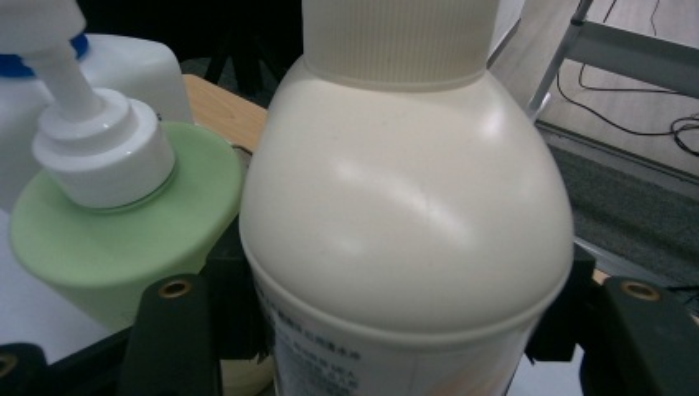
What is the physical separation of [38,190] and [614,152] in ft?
5.637

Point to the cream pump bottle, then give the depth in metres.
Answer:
[404, 205], 0.051 metres

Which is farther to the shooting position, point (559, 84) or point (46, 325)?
point (559, 84)

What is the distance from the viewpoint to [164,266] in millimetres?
114

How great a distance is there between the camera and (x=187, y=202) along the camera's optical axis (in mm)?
125

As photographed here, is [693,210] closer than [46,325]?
No

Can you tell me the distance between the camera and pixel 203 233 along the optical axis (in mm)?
121

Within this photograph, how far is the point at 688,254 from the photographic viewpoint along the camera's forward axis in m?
1.102

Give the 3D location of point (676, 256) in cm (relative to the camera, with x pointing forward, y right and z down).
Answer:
(109.8, 101.2, 18.2)

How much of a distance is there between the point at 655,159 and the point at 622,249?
0.528 m

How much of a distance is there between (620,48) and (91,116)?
163.1cm

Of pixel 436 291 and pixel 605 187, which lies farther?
pixel 605 187

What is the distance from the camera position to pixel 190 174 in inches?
5.22

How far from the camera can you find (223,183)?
134 millimetres

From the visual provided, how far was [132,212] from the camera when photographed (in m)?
0.119

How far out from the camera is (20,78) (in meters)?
0.142

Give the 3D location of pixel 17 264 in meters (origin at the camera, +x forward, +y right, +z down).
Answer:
(0.314, -0.292, 0.059)

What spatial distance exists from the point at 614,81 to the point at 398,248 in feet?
7.153
